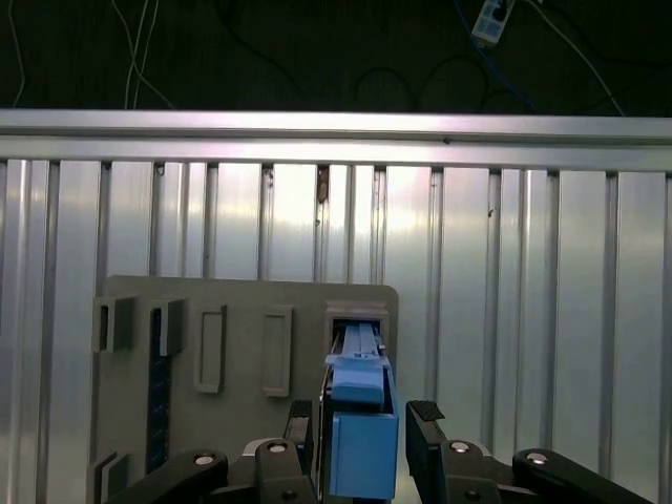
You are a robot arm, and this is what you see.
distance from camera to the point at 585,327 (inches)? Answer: The point at 585,327 sits about 11.2 in away.
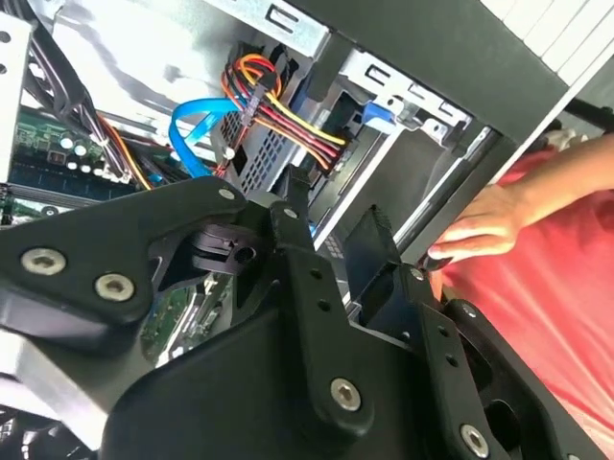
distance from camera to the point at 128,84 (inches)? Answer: The point at 128,84 sits about 11.1 in away.
